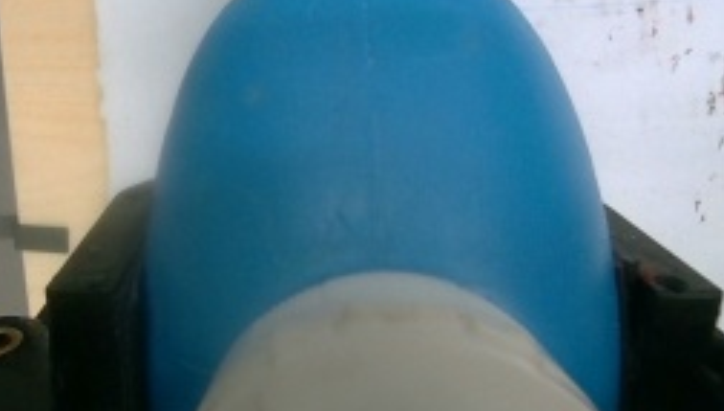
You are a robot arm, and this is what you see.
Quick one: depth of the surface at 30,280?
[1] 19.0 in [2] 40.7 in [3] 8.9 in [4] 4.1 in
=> [1]
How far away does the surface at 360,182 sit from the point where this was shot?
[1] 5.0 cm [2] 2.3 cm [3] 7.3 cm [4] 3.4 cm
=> [3]
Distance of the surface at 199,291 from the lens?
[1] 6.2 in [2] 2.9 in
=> [2]
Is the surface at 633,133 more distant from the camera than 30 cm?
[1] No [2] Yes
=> [2]
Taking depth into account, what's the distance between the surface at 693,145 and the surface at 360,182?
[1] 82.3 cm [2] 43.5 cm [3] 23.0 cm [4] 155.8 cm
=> [2]
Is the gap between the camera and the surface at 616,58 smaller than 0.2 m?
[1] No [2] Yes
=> [1]
